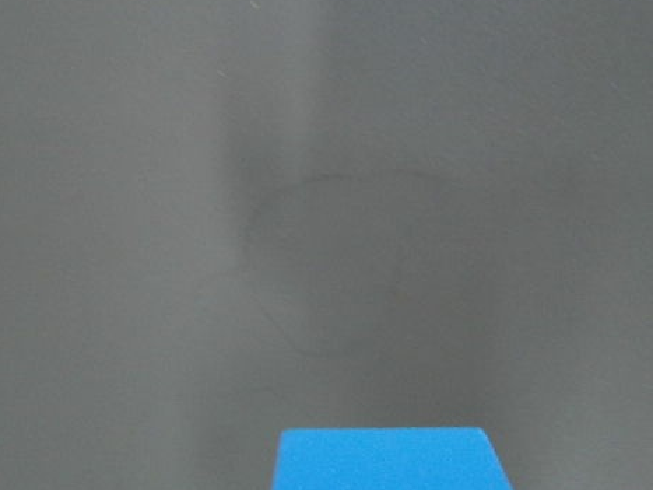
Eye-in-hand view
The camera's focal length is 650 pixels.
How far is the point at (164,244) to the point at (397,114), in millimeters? 102 millimeters
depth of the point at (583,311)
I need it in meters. 0.233 meters
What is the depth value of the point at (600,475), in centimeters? 24.0 centimeters
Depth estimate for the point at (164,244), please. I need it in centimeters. 25.0 centimeters
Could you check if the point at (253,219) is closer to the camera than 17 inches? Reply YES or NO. YES
